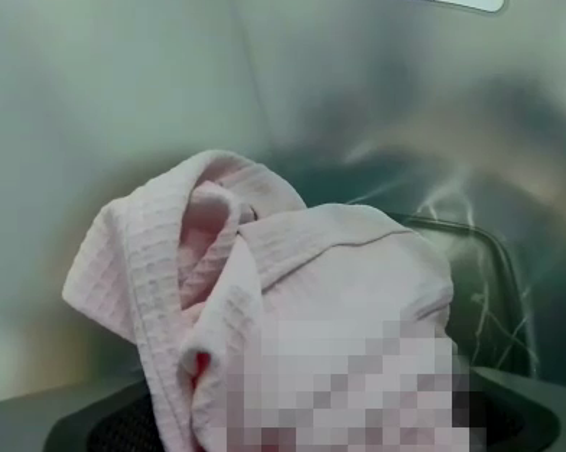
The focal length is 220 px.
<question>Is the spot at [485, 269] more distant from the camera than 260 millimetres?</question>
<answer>no</answer>
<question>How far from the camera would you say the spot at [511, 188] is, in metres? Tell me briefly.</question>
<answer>Relative to the camera, the spot at [511, 188] sits at a depth of 0.167 metres.</answer>
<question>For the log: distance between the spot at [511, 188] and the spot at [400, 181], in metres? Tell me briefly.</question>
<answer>As the crow flies, the spot at [511, 188] to the spot at [400, 181] is 0.133 metres.</answer>
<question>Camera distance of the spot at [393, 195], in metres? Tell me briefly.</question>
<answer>The estimated depth of the spot at [393, 195] from the camera is 0.232 metres.</answer>
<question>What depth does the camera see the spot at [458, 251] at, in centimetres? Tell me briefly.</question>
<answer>Looking through the camera, the spot at [458, 251] is about 16.2 centimetres away.</answer>
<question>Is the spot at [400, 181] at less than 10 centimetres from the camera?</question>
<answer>no</answer>
